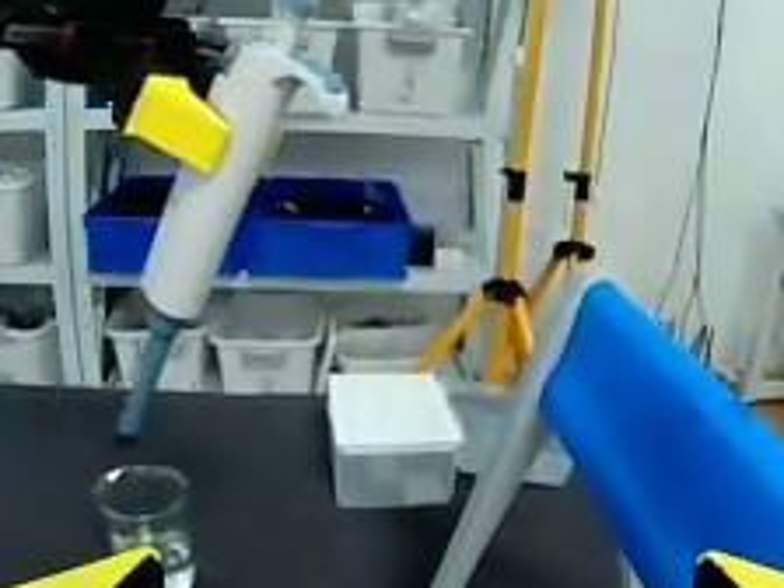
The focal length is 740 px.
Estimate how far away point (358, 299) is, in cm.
230.2
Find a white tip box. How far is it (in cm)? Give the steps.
Position in the image: (393, 435)
Edges: (330, 441), (463, 441)
Size in the image = 463 − 330 = 133 px
True size ≈ 10.8 cm
Depth = focal length × true size ÷ size in the image = 740 × 10.8 ÷ 133 = 60.1 cm
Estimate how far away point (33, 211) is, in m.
1.816
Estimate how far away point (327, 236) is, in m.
1.826
